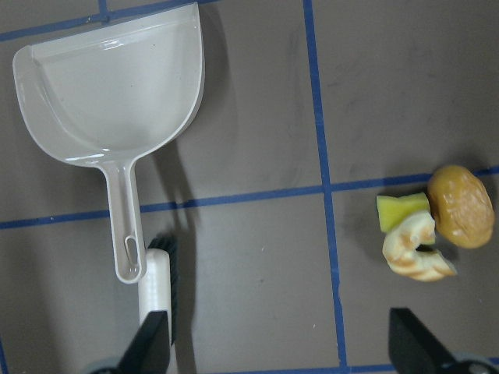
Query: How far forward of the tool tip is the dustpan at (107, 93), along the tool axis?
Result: 29.9 centimeters
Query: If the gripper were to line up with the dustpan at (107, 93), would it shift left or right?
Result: Left
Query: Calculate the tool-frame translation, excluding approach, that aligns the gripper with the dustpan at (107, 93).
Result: Left: 19.1 centimeters / up: 14.3 centimeters
